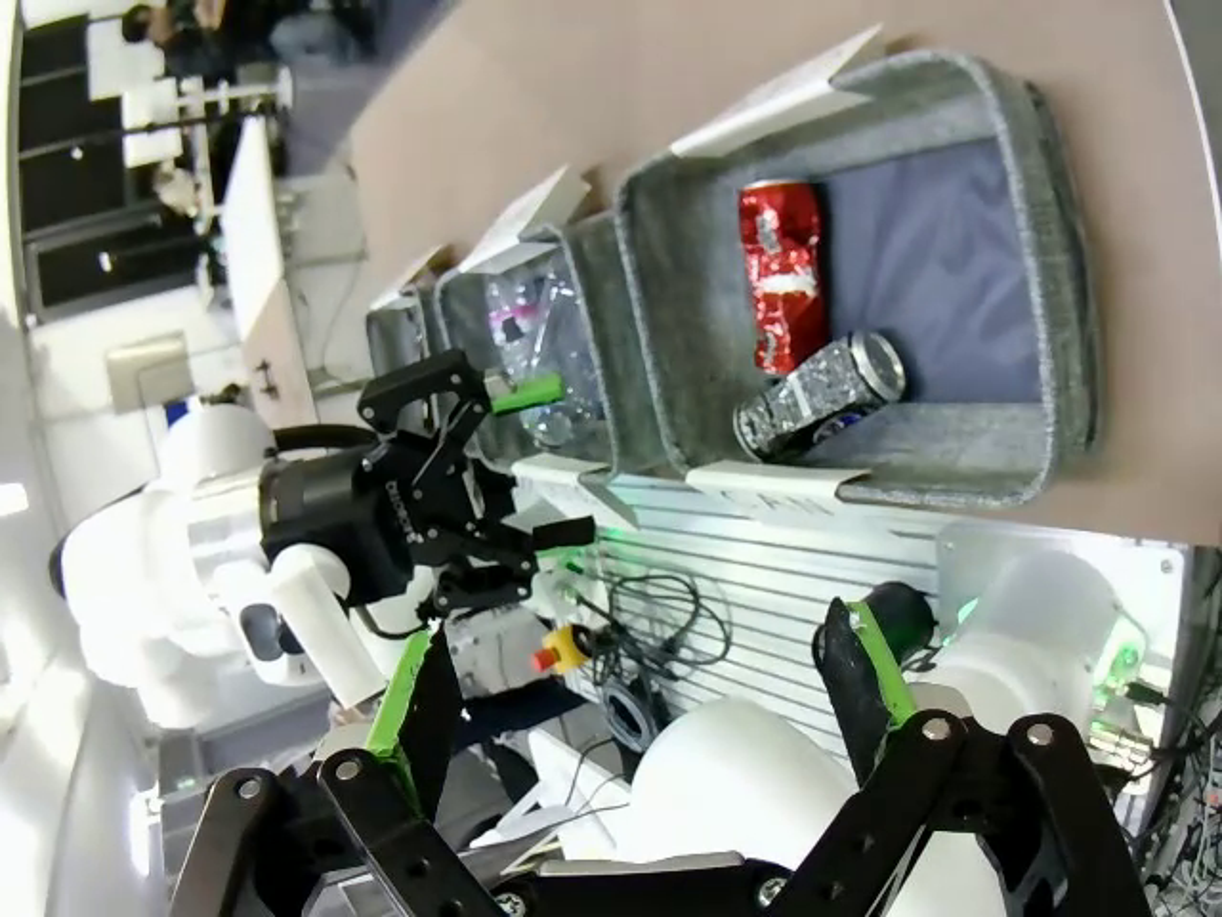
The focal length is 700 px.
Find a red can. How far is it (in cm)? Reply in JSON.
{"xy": [778, 211], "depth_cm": 42.1}
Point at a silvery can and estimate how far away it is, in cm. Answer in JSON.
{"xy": [854, 377], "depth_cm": 41.2}
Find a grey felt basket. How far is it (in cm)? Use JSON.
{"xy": [944, 453], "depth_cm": 40.1}
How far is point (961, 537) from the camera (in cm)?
56.9
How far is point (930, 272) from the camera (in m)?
0.392
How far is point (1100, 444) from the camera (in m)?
0.337
